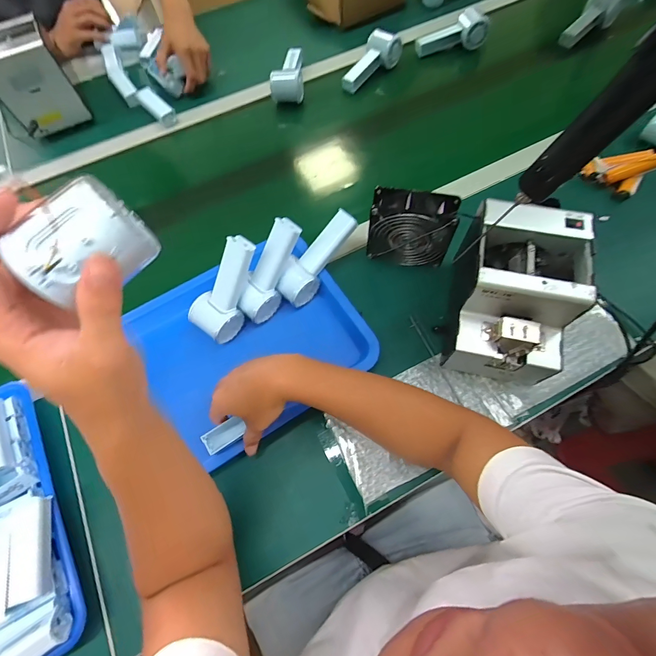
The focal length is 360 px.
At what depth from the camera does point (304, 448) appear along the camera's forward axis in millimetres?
472

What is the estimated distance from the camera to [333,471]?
1.516 ft

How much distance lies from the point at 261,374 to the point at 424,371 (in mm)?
235

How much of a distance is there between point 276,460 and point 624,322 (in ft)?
1.694

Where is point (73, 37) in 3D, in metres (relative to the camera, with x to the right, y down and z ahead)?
(-0.591, -0.675, 0.838)

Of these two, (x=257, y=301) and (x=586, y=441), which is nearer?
(x=257, y=301)

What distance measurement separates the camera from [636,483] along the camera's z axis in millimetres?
1000

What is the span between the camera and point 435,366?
0.504 meters

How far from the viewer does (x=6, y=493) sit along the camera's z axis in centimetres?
43.5

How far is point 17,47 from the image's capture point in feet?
2.052

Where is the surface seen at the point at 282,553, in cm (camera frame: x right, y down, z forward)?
(-5.5, 27.2, 43.5)

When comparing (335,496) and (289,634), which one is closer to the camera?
(335,496)

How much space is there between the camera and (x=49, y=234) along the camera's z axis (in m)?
0.186

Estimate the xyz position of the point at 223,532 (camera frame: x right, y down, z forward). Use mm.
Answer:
(-105, 205, 363)

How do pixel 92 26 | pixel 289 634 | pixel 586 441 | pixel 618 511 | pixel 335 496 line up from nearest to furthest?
pixel 618 511 < pixel 335 496 < pixel 289 634 < pixel 92 26 < pixel 586 441

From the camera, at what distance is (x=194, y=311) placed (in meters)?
0.507

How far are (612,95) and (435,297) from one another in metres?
0.316

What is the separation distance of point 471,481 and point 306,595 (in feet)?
1.073

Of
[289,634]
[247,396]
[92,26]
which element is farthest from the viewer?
[92,26]

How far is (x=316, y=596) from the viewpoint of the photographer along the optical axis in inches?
20.54

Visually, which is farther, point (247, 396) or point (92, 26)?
point (92, 26)

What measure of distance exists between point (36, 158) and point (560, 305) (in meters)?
1.037

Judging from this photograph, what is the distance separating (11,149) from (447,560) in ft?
3.596
